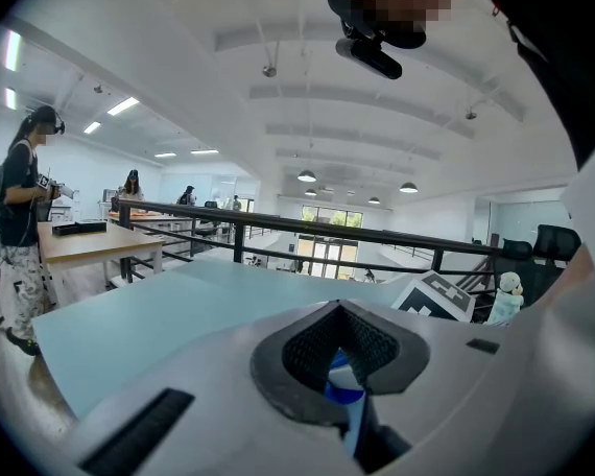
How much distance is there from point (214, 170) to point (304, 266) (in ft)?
19.568

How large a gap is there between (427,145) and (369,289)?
5093 mm

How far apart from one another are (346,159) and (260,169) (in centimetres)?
297.8

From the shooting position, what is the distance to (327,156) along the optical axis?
5.007m

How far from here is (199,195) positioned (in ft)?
16.285

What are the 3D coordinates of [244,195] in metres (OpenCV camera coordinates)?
(-1.916, -1.513, 5.378)

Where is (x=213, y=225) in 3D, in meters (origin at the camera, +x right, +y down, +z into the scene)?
(-1.986, -0.261, 3.451)

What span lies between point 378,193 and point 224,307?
6855 mm

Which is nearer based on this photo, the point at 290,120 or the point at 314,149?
the point at 290,120

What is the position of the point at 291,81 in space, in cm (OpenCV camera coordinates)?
(-13.8, -308.7, 224.9)

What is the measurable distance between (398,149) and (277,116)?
3568mm

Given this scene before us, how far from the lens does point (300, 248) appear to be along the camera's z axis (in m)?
7.725

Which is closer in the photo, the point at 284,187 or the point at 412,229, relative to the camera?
the point at 412,229

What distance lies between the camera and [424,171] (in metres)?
4.311

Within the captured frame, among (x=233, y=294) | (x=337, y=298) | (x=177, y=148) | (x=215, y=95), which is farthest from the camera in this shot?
(x=177, y=148)

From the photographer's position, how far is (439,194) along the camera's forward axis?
3.669 metres

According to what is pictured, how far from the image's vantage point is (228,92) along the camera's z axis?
7.135 ft

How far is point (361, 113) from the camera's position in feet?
9.275

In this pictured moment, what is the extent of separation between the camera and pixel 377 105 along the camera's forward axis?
2368 mm

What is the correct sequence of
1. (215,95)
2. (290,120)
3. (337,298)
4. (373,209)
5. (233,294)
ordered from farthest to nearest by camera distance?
(373,209) > (290,120) > (215,95) > (337,298) > (233,294)

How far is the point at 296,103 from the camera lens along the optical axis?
9.436 feet

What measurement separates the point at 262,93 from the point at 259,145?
1771 millimetres

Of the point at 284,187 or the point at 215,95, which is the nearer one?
the point at 215,95
